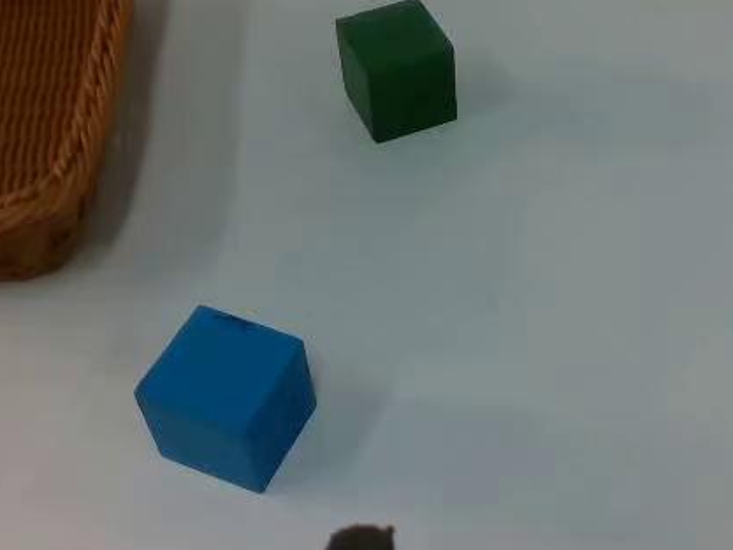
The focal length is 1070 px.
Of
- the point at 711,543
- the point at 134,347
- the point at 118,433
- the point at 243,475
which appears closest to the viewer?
the point at 711,543

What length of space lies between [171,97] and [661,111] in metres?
0.27

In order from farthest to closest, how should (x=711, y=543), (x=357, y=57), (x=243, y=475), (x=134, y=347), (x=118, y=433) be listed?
(x=357, y=57)
(x=134, y=347)
(x=118, y=433)
(x=243, y=475)
(x=711, y=543)

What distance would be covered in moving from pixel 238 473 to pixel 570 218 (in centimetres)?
21.1

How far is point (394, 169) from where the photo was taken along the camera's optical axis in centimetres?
56.5

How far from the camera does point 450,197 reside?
54.8 centimetres

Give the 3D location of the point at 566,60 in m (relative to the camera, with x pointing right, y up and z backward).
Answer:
(0.115, 0.123, -0.614)

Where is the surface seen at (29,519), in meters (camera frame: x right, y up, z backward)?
(-0.136, -0.100, -0.446)

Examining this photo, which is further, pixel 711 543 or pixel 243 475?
pixel 243 475

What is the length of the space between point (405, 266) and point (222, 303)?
0.292 ft

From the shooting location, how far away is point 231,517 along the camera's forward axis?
437mm

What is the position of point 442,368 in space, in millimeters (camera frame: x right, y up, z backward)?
(34, -42, -477)

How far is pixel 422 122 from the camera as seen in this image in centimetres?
58.0

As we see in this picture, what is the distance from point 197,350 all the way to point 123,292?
0.10m

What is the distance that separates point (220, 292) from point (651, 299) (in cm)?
20.4

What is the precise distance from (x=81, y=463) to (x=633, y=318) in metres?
0.25

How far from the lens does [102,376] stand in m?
0.49

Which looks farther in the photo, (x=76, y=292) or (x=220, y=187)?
(x=220, y=187)

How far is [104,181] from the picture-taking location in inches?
22.77

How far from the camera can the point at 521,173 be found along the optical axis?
55.6 cm

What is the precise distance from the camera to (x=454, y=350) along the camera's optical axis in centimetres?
48.3

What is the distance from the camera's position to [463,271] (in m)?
0.51

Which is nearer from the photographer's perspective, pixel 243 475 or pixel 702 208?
pixel 243 475
